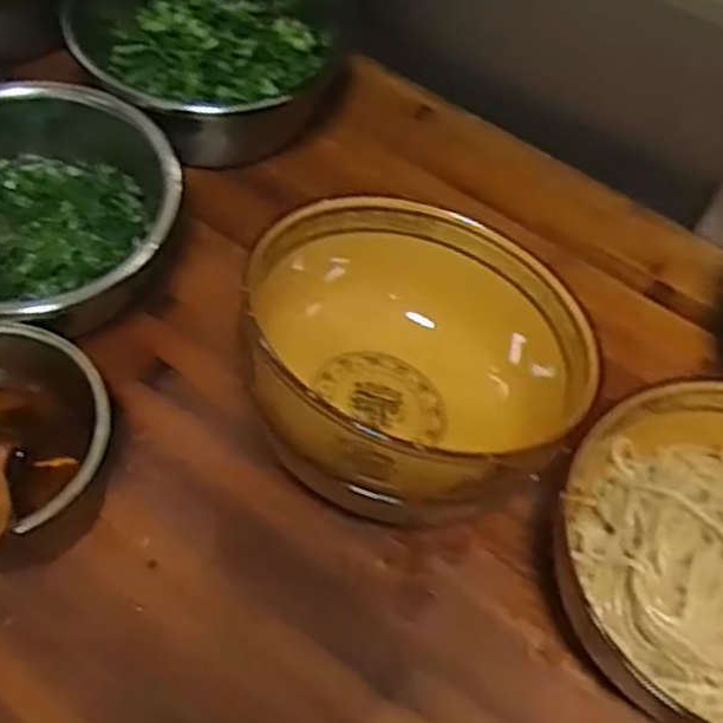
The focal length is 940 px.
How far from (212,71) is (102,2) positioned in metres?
0.110

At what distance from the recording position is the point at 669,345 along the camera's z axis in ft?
2.294

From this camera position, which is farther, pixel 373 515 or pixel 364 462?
pixel 373 515

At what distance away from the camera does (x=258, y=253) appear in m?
0.524

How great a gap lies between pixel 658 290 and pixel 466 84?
23.3 cm

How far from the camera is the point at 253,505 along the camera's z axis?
1.898 ft

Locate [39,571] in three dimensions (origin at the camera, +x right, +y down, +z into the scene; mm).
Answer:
(-188, 123, 532)

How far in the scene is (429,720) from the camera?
0.519 metres

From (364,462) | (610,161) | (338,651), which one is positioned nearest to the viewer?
(364,462)

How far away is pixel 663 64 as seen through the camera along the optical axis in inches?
27.95

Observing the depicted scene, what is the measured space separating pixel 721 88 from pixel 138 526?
0.505 m

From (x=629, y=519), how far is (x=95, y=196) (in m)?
0.404

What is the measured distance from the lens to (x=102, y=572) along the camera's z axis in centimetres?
53.4

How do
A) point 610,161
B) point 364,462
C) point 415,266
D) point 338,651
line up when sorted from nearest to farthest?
point 364,462 < point 338,651 < point 415,266 < point 610,161

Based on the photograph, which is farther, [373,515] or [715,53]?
[715,53]

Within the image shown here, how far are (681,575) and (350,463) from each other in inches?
7.17

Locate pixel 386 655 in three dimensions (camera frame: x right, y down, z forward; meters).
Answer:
(0.014, 0.167, 0.535)

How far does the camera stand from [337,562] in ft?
1.833

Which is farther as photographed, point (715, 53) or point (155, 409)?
point (715, 53)

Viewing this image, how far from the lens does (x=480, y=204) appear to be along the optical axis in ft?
2.512

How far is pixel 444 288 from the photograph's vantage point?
1.942ft

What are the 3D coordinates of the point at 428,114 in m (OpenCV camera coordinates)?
(0.055, -0.207, 0.793)

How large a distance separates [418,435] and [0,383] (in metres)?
0.254
